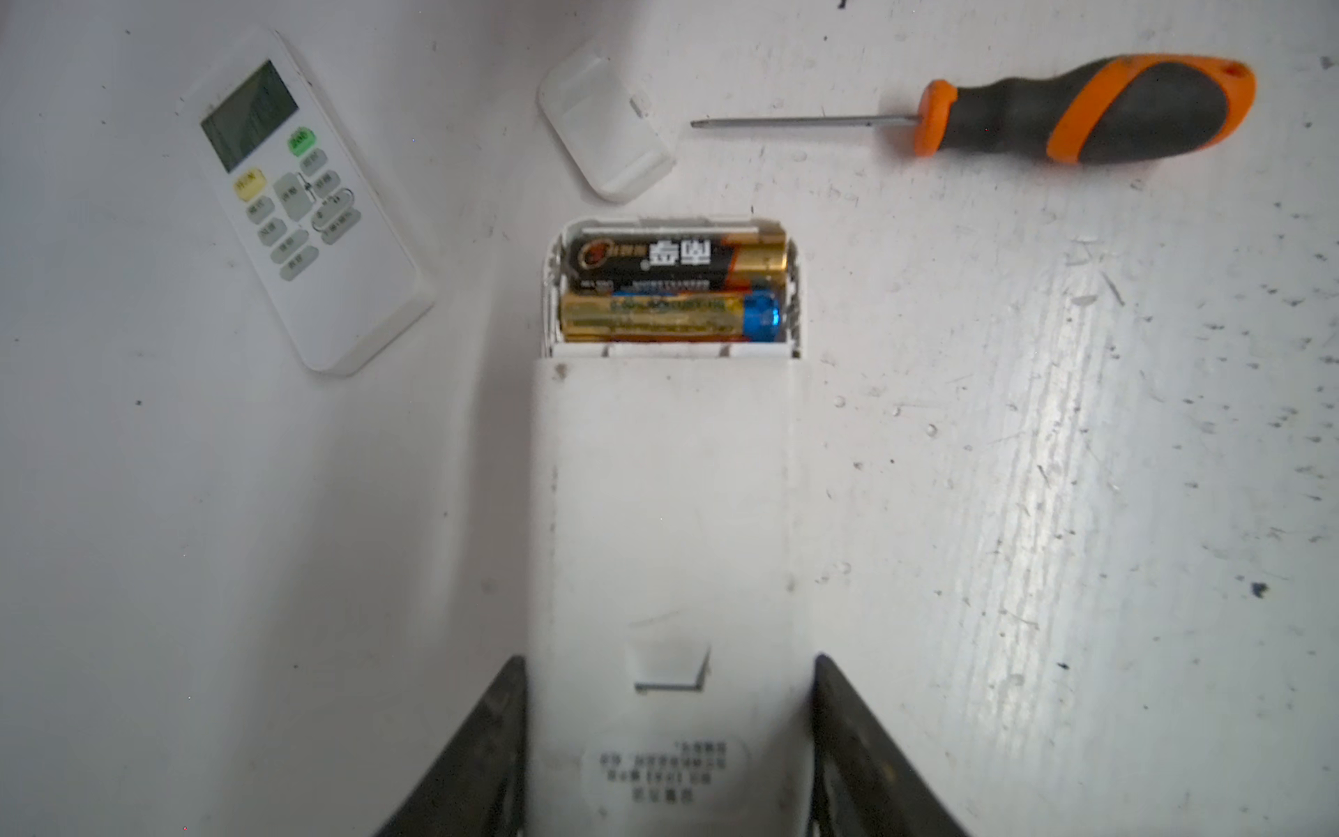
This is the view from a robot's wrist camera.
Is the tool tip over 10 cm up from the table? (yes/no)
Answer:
no
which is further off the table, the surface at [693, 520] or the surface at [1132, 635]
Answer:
The one that's higher is the surface at [693, 520].
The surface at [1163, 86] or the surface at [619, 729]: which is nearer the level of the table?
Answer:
Of the surface at [1163, 86] and the surface at [619, 729], the surface at [1163, 86] is lower.
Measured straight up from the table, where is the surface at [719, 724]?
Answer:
Relative to the table, the height of the surface at [719, 724] is 7.5 cm.
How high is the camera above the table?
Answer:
The camera is 16.2 cm above the table.
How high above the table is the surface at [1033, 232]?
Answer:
Measured up from the table, the surface at [1033, 232] is at 0.0 cm.
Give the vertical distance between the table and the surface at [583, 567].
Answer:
Measured up from the table, the surface at [583, 567] is at 7.9 cm.
